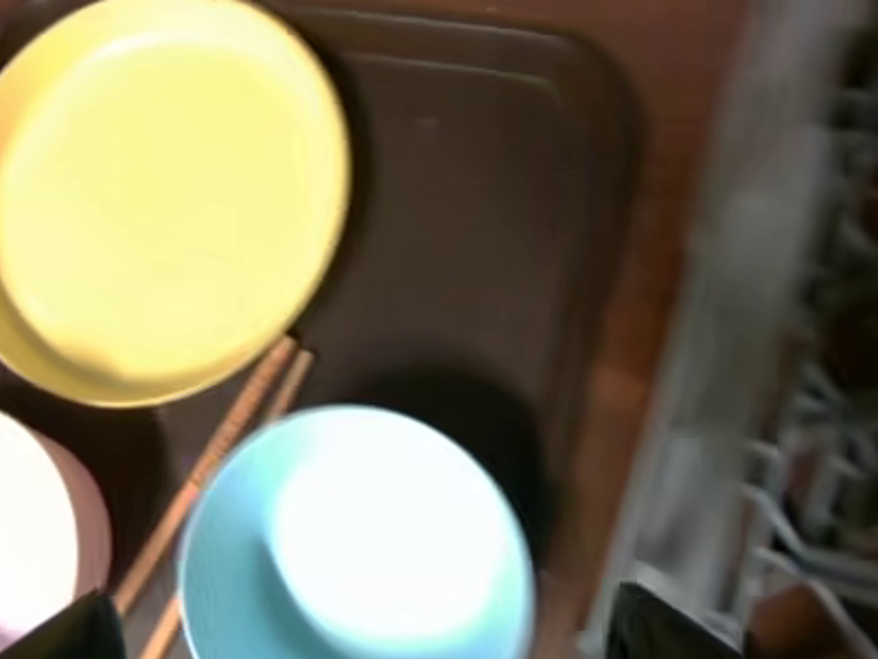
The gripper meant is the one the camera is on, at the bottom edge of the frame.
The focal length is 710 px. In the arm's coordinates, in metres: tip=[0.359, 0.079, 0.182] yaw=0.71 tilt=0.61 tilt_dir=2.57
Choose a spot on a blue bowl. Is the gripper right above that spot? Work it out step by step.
Blue bowl: at (357, 581)
Going straight down, the gripper lands at: (445, 557)
Offset right in the picture ≈ -0.035 m
Offset up in the picture ≈ -0.010 m
Picture right, in the arm's axes = (cos(yaw), sin(yaw)) = (cos(0.71), sin(0.71)) = (0.758, 0.652)
Picture up, in the arm's axes = (-sin(yaw), cos(yaw)) = (-0.652, 0.758)
Move = offset right * picture right + offset up * picture up = -0.035 * (0.758, 0.652) + (-0.010) * (-0.652, 0.758) = (-0.020, -0.030) m
Target = tip + move = (0.359, 0.079) + (-0.020, -0.030) = (0.339, 0.049) m
Distance to move = sqrt((-0.020)^2 + (-0.030)^2) = 0.036 m
Lined up (within 0.02 m)? 0.036 >= 0.02, so no
